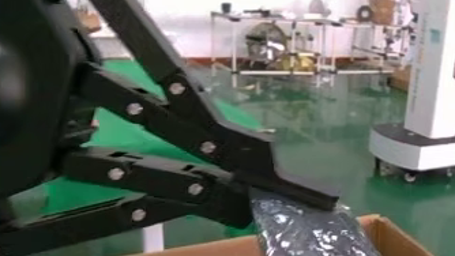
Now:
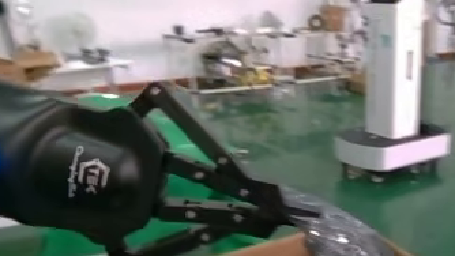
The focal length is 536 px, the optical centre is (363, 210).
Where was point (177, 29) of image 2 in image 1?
[225, 7]
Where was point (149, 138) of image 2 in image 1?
[53, 34]
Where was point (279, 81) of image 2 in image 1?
[321, 69]
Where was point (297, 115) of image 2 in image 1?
[335, 105]
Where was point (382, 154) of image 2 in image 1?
[417, 153]
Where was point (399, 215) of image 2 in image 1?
[428, 219]
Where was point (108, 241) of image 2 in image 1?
out of view
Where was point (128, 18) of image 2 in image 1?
out of view
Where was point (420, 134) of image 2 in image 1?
out of view
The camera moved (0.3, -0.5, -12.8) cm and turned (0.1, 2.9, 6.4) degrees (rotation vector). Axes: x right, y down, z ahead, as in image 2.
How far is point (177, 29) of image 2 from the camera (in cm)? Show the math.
Match in image 1: (225, 7)
Lens distortion: small
With the camera's turn undone = (225, 7) rotated by (-0.1, -2.9, -6.4) degrees = (174, 23)
Parallax in y = 23 − 29 = -6 px, too small to triangulate
Depth ≈ 554.1 cm
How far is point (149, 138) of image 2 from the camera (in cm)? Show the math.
Match in image 1: (53, 34)
Lens distortion: too large to triangulate
Depth ≈ 29.4 cm
